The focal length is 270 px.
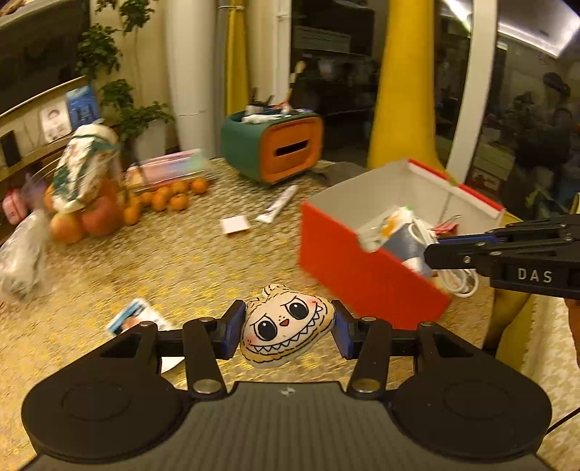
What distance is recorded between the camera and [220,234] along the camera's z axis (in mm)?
449

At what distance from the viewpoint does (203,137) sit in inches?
62.46

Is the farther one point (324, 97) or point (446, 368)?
point (324, 97)

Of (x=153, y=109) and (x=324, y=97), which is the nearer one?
(x=153, y=109)

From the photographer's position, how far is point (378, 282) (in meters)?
0.28

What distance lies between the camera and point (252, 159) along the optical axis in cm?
50.6

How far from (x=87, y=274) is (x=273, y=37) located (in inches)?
60.74

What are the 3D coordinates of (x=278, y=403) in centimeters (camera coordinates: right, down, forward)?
(-0.2, 3.7, 5.4)

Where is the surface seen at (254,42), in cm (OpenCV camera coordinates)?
(-19.2, -116.8, 127.8)

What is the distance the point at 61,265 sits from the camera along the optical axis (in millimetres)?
375

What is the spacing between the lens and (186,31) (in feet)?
3.71

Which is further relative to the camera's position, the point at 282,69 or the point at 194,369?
the point at 282,69

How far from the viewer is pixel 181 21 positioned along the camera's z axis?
1.08 m

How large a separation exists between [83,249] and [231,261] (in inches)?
12.07

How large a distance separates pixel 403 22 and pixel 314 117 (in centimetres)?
33.2

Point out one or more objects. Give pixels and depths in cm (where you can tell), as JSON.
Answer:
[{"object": "tube", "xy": [277, 204], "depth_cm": 50.0}, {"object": "white card", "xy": [236, 224], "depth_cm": 45.5}, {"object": "red box", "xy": [363, 268], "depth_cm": 29.1}, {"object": "cable", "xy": [459, 280]}]

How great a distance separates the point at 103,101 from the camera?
1237 mm

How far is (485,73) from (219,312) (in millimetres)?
1131
